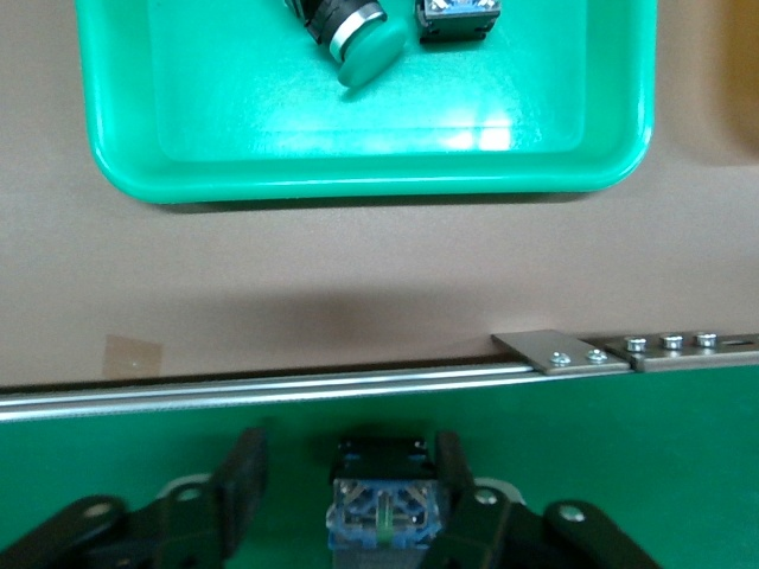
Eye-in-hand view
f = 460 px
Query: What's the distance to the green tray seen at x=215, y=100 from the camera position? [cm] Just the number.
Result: 22.3
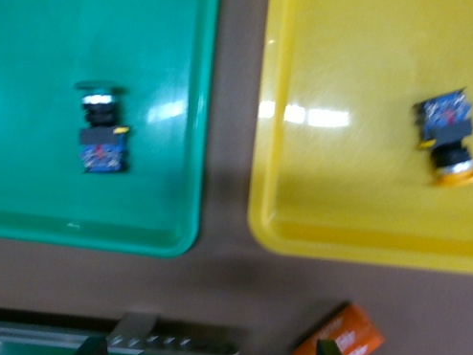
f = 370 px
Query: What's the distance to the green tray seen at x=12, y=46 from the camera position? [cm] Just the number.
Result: 33.7
